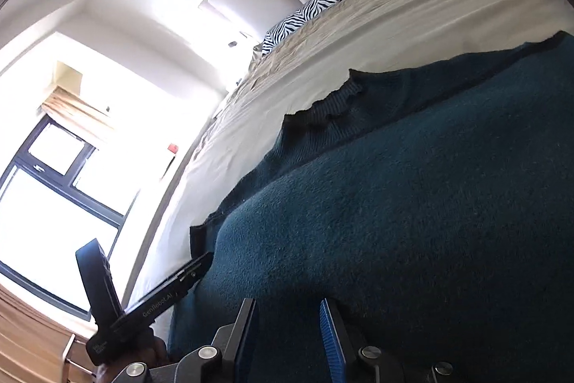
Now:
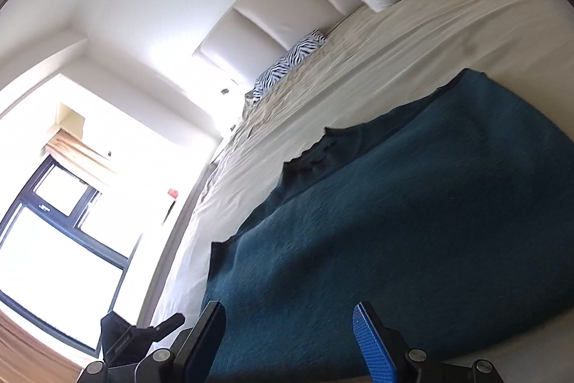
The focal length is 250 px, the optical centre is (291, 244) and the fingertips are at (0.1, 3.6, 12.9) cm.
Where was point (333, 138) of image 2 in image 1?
[362, 85]
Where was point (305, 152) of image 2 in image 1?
[318, 103]
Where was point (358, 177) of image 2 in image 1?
[403, 149]
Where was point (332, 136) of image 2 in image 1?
[360, 82]
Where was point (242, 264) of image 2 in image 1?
[221, 258]
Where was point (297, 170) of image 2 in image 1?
[305, 127]
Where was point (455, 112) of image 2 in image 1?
[564, 81]
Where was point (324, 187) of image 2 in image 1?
[345, 158]
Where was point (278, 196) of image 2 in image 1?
[273, 162]
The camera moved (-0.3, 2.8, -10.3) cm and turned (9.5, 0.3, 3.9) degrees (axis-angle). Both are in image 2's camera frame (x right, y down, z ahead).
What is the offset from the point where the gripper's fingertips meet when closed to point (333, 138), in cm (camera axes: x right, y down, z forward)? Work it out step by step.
Same point in image 1: (362, 85)
Lens distortion: too large to triangulate
Depth ≈ 27.8 cm
Right of the camera ≈ 5.1 cm
Down from the camera ≈ -12.7 cm
Offset = (right, down, depth) − fingertips = (5.1, -12.7, 27.8) − (0.1, 3.6, 12.9) = (5.0, -16.3, 14.9) cm
Between the fingers? no
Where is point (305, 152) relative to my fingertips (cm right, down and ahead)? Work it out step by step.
Same point in image 1: (318, 103)
Lens distortion: too large to triangulate
Depth ≈ 31.3 cm
Right of the camera ≈ 1.9 cm
Down from the camera ≈ -12.1 cm
Offset = (right, down, depth) − fingertips = (1.9, -12.1, 31.3) − (0.1, 3.6, 12.9) = (1.8, -15.7, 18.4) cm
Between the fingers? no
